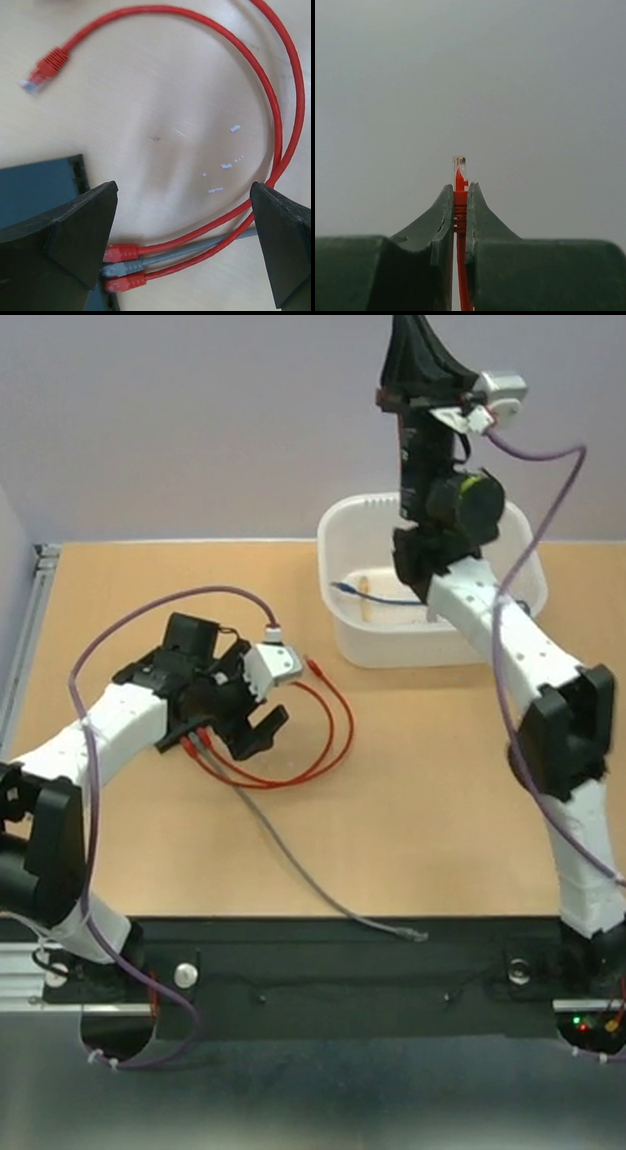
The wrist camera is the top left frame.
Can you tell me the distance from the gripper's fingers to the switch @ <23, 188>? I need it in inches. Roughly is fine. 5 inches
